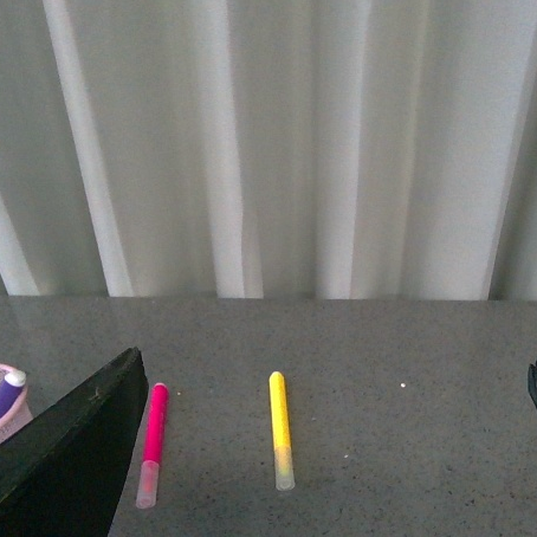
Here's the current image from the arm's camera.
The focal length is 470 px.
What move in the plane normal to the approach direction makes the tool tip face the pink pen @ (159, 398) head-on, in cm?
left by 14.4 centimeters / down by 28.9 centimeters
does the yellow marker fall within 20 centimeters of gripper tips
no
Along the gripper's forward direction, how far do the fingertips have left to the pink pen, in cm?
about 26.4 centimeters
